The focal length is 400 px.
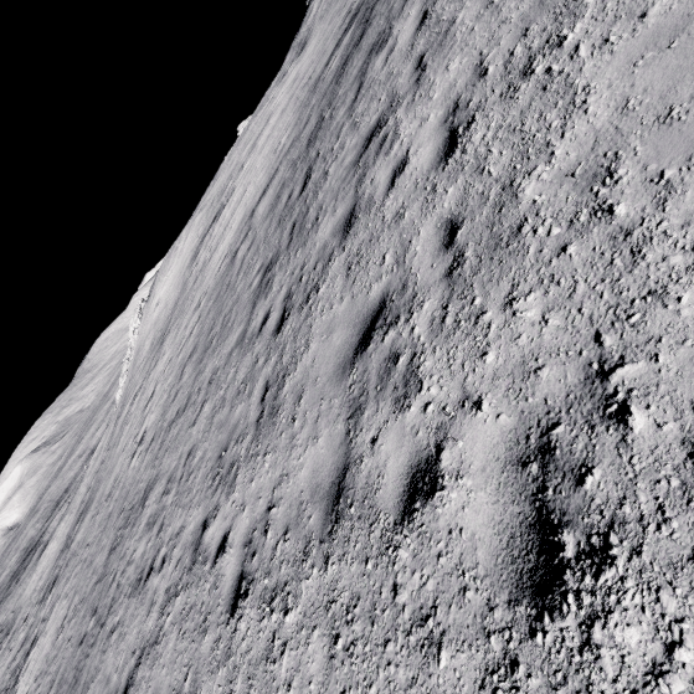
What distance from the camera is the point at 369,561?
10.6 feet

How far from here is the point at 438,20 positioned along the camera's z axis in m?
6.13

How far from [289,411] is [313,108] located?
11473 mm

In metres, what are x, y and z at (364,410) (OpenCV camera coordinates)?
(0.18, 0.63, 4.02)

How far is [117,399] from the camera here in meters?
38.0

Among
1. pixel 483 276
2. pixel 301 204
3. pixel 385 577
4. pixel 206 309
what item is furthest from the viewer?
pixel 206 309

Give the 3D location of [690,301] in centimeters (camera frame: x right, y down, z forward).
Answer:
(172, -23, 195)

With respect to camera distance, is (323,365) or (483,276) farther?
(323,365)

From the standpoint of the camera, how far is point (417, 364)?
357 cm

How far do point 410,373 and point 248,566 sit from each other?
3276mm

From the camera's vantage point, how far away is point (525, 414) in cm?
250

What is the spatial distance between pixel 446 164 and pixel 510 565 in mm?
3899

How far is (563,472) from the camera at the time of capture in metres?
2.19

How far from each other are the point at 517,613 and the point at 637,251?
6.98 feet

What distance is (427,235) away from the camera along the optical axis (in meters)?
4.17

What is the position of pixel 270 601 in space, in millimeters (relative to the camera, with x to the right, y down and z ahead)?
(-801, 2650, 4251)

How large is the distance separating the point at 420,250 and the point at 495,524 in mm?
2761

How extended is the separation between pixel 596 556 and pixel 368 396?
2.40 meters

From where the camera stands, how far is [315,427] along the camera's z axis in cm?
474

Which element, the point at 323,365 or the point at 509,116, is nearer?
the point at 509,116

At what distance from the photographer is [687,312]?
1946 mm

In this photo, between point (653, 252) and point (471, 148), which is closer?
point (653, 252)

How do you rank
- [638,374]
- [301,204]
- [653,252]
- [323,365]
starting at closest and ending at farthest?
[638,374] < [653,252] < [323,365] < [301,204]
